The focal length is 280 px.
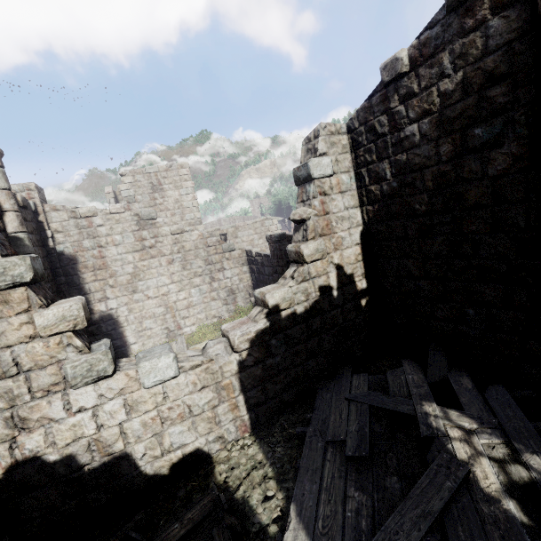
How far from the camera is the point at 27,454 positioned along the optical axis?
4.60 meters

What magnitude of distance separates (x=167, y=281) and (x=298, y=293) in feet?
30.9

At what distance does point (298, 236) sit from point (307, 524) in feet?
18.1

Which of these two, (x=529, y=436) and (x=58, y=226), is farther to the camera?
(x=58, y=226)

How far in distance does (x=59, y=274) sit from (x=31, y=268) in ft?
29.8

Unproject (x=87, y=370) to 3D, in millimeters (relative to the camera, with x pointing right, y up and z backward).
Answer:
(-3126, -1714, -4876)

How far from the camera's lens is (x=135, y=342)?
1370 centimetres

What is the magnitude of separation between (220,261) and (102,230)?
5708 millimetres

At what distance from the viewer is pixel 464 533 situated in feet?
10.8

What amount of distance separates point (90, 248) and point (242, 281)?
7.45 meters

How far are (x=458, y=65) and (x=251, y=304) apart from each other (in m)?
12.8

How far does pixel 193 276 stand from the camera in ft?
48.5

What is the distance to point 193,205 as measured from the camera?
19.1 metres

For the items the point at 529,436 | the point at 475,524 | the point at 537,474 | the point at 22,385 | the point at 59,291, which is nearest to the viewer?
the point at 475,524

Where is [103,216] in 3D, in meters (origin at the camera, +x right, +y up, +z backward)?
(-7.62, 2.48, -12.96)

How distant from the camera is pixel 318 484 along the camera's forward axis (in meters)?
4.42

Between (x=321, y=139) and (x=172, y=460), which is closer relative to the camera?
(x=172, y=460)

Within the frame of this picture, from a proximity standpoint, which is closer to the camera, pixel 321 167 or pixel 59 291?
pixel 321 167

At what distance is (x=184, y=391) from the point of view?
565cm

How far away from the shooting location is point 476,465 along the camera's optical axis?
402 cm

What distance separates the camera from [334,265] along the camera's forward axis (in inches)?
287

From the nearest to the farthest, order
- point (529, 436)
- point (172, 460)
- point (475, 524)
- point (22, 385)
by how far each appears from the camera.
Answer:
point (475, 524) → point (529, 436) → point (22, 385) → point (172, 460)

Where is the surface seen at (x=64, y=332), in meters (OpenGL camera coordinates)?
(-3.45, -1.04, -4.77)
